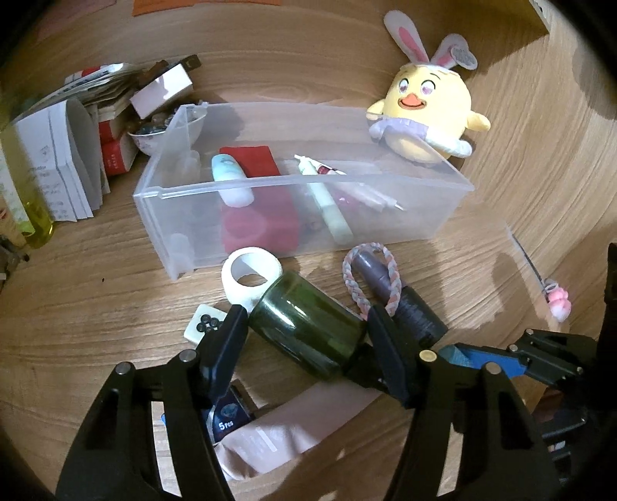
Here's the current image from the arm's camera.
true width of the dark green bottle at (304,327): 3.7 cm.
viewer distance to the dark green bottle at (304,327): 10.9 cm.
